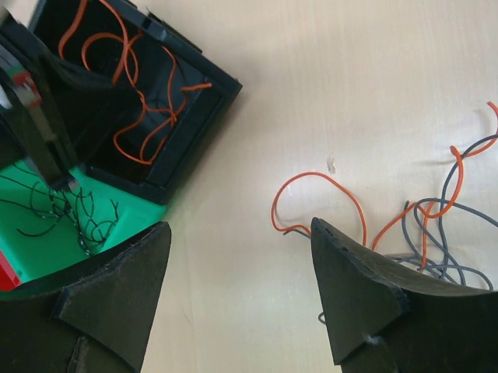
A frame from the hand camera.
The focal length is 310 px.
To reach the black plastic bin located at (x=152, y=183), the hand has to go left.
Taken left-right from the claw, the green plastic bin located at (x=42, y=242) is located 190 millimetres left.
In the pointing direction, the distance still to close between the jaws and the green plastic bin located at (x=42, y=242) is 64 millimetres.
